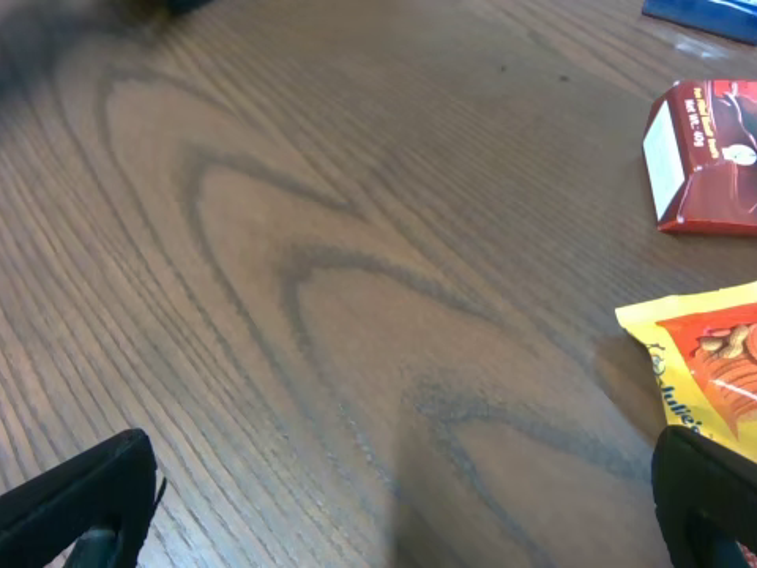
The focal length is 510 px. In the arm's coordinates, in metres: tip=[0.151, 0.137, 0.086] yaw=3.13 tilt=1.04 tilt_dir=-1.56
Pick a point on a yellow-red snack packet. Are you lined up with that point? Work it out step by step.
Yellow-red snack packet: at (721, 338)
Where the gripper would land, going straight down: (408, 548)
Offset right in the image ≈ 0.115 m
Offset up in the image ≈ 0.064 m
Image right, in the arm's axes = (cos(yaw), sin(yaw)) = (cos(3.13), sin(3.13)) = (-1.000, 0.012)
Image up, in the arm's axes = (-sin(yaw), cos(yaw)) = (-0.012, -1.000)
Move = offset right · image right + offset up · image up = 0.115 · (-1.000, 0.012) + 0.064 · (-0.012, -1.000) = (-0.116, -0.063) m
New position = tip + move = (0.151, 0.137) + (-0.116, -0.063) = (0.035, 0.074) m
Length of the move = √((-0.116)² + (-0.063)²) = 0.132 m
Lined up (within 0.02 m)? 0.132 ≥ 0.02, so no
